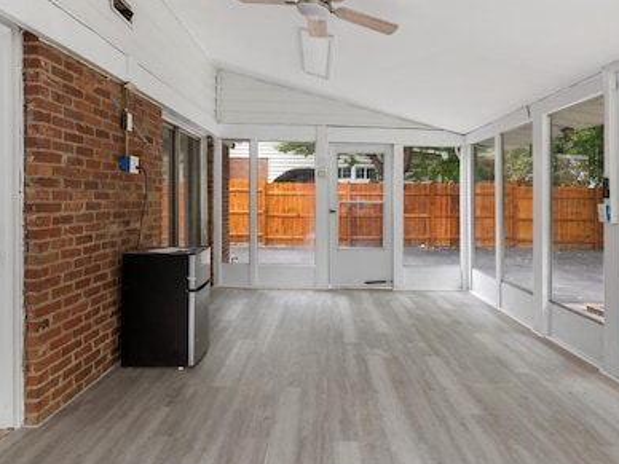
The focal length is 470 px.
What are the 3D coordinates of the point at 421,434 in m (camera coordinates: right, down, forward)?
(0.60, 1.07, 2.53)

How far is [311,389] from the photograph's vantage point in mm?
3137

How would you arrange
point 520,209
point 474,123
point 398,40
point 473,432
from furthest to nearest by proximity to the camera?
point 474,123, point 520,209, point 398,40, point 473,432

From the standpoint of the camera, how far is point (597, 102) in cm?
354

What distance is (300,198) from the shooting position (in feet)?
22.0

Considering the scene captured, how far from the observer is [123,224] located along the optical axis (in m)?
3.59

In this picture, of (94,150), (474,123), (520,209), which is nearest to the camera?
(94,150)

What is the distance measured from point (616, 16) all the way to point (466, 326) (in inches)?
121

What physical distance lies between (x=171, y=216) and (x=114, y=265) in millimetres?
1740

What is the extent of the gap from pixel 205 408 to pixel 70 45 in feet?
7.40

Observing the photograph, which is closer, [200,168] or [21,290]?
[21,290]

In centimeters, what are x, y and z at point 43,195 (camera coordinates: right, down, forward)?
(-145, -21, 265)

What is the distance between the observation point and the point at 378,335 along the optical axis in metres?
4.41

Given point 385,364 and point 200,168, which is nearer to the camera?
point 385,364

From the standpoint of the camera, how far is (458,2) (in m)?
2.97

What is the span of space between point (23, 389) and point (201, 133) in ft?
13.5

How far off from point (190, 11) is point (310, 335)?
327 centimetres

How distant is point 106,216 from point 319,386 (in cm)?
186

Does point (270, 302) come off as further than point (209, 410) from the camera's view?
Yes

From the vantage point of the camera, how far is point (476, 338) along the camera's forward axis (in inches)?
169

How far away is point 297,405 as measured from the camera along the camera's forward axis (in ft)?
9.51

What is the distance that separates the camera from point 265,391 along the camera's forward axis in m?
3.12

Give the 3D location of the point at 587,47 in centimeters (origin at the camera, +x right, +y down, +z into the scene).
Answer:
(186, -124, 303)
